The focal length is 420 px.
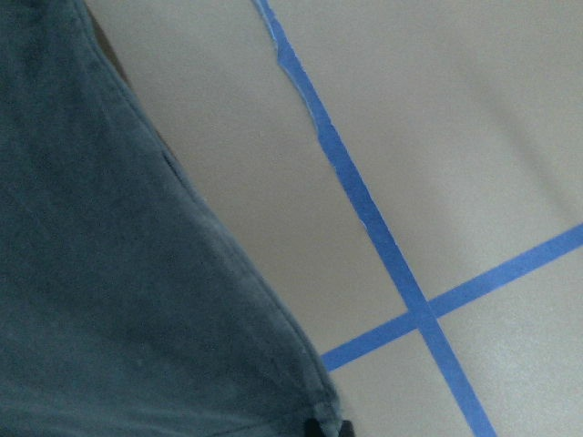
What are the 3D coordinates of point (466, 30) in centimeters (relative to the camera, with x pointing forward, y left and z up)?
(19.6, -8.1, 8.7)

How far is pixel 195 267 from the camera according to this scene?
0.205 meters

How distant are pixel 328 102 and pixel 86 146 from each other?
0.120 meters

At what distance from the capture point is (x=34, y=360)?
20.7cm

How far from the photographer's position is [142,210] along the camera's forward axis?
20.7 cm

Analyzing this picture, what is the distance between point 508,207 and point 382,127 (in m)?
0.072

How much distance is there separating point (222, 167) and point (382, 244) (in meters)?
0.087

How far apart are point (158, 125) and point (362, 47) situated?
104mm

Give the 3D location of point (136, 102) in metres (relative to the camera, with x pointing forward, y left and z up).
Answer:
(0.203, 0.076, 0.055)

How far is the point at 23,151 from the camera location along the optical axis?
0.208m

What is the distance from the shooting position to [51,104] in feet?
0.675

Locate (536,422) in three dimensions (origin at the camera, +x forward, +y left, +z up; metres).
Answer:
(0.212, -0.123, -0.104)

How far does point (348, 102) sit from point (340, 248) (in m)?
0.071

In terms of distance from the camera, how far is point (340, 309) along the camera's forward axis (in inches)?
8.29

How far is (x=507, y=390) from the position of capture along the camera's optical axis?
0.211m

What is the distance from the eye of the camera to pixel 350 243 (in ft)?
0.680

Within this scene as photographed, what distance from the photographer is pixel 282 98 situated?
20.2cm

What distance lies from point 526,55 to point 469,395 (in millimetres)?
168
